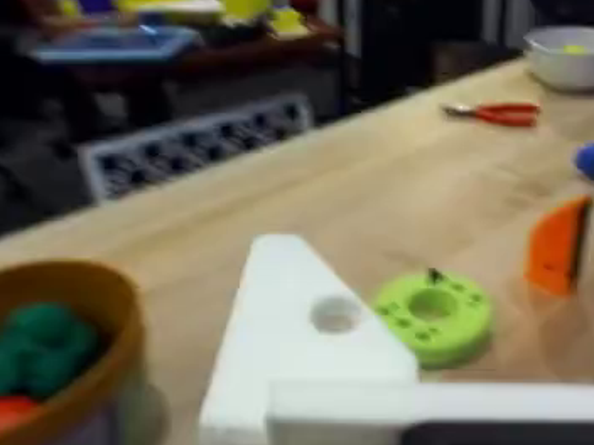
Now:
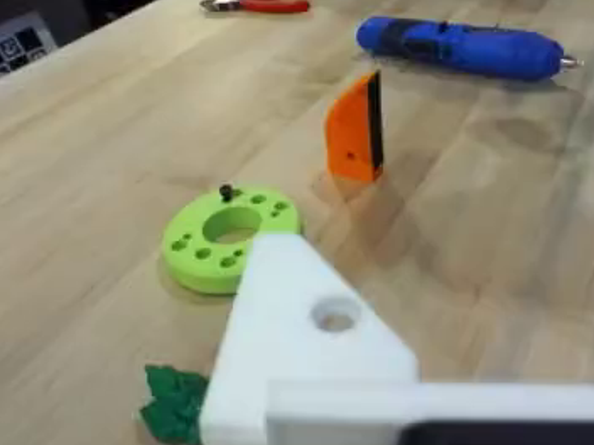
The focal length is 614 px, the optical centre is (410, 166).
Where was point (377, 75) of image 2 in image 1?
[588, 197]
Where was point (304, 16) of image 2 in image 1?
[529, 131]
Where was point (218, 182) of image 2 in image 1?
[425, 265]
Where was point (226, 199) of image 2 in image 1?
[432, 281]
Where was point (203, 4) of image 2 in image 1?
[441, 107]
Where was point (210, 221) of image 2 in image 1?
[413, 297]
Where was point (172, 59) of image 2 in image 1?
[408, 152]
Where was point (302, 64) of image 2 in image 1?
[518, 175]
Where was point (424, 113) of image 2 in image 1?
out of view
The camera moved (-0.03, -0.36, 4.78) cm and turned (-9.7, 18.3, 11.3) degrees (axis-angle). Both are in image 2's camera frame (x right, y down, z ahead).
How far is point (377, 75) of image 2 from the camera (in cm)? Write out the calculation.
Match in image 1: (588, 197)
Lens distortion: small
Corrected for the turn = (588, 197) rotated by (9.7, -18.3, -11.3) degrees = (381, 78)
Disparity in x = 381 - 377 = 4 px, too small to triangulate
Estimated depth ≈ 44.4 cm
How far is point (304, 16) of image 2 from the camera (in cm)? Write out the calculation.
Match in image 1: (529, 131)
Lens distortion: small
Corrected for the turn = (529, 131) rotated by (9.7, -18.3, -11.3) degrees = (312, 22)
Disparity in x = 312 - 304 = 8 px, too small to triangulate
Estimated depth ≈ 73.3 cm
